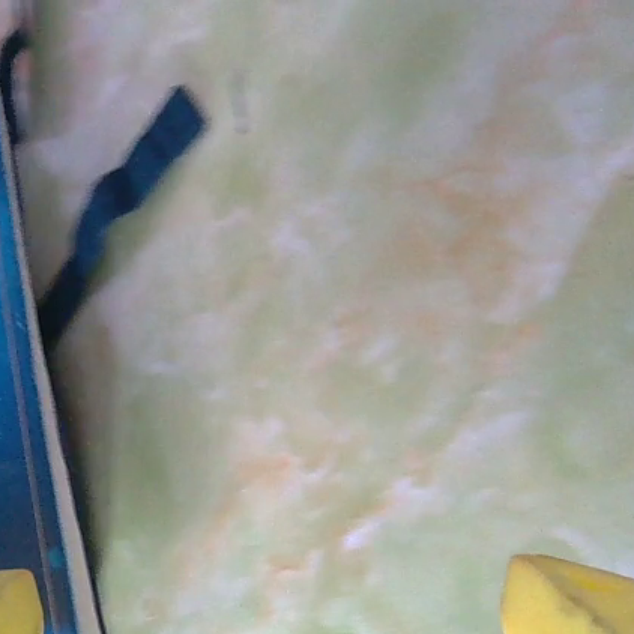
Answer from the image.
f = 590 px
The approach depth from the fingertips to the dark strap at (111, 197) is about 7 in.
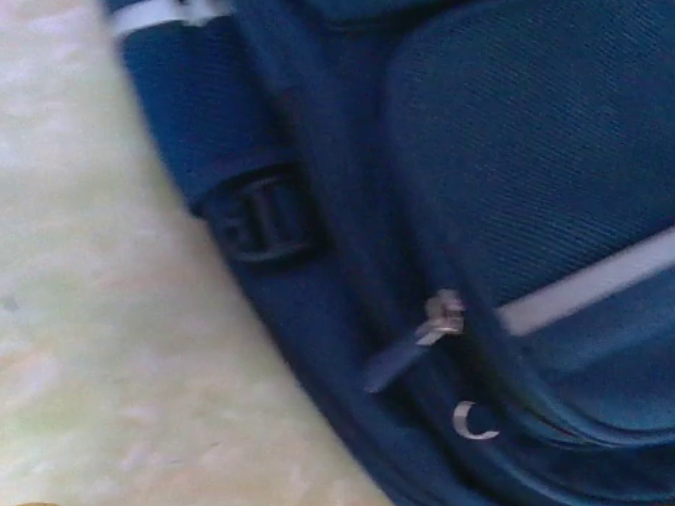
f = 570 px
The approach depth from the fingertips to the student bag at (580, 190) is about 5 in.
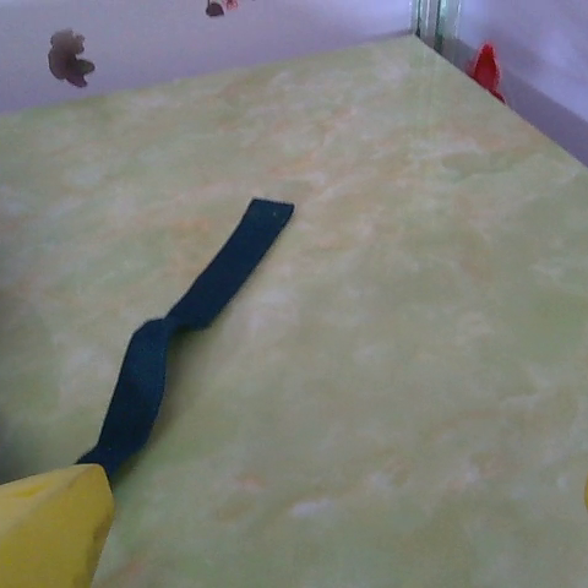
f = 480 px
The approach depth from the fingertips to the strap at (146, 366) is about 3 in.
